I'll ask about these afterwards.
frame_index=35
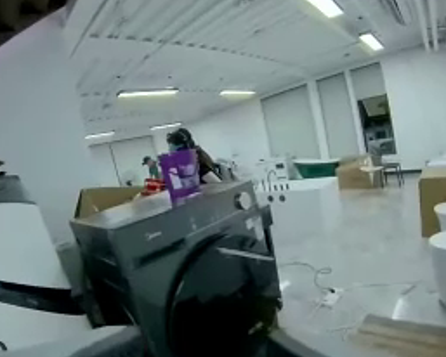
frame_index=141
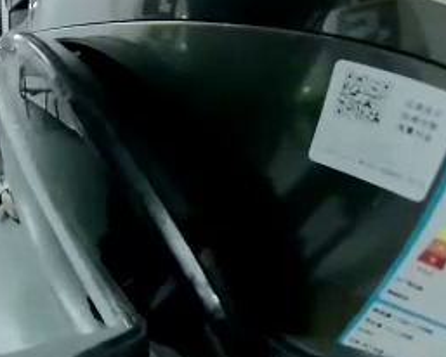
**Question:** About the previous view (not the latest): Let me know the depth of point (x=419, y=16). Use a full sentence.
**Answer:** Point (x=419, y=16) sits 277 centimetres from the camera.

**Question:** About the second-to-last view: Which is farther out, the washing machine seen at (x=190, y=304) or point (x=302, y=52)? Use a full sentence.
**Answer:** In terms of distance to the camera, between the washing machine seen at (x=190, y=304) and point (x=302, y=52) the larger belongs to point (x=302, y=52).

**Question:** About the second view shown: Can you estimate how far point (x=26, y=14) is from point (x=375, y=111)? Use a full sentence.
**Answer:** A string stretched from point (x=375, y=111) to point (x=26, y=14) would measure 31 centimetres.

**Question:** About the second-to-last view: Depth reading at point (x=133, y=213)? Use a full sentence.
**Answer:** The distance from the camera to point (x=133, y=213) is 78 centimetres.

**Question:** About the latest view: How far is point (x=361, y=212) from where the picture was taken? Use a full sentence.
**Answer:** Point (x=361, y=212) appears at a camera distance of 8 centimetres.

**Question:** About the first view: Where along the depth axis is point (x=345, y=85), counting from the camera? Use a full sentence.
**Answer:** The camera is separated from point (x=345, y=85) by 505 centimetres.

